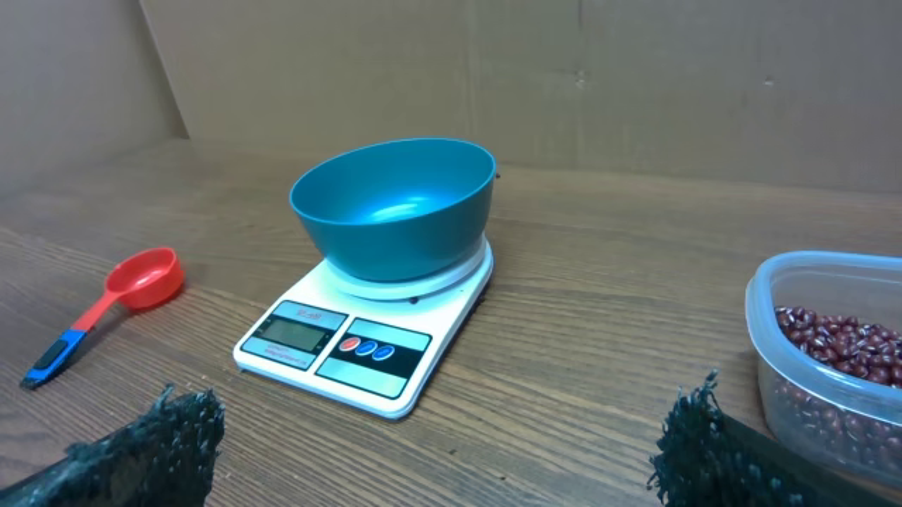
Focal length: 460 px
For this frame, decide whether the end effector is aligned with the bowl at (392, 202) to within 40 millimeters. True or false?
False.
How far must the jaws travel forward to reach the level of the red button? (in mm)
The red button: 202 millimeters.
How far must the end effector move forward until its tips are level with the bowl at (392, 202)? (in mm)
360 millimeters or so.
Is the display at (289, 333) beyond where the jaws end up after a 300 millimeters advance along their pointing direction? True or false?
False.
Should the jaws be shifted right to match up with the display at (289, 333)? True or false?
False.
From the wrist camera, does the red button show up left or right of the gripper?
Going by the photo, left.
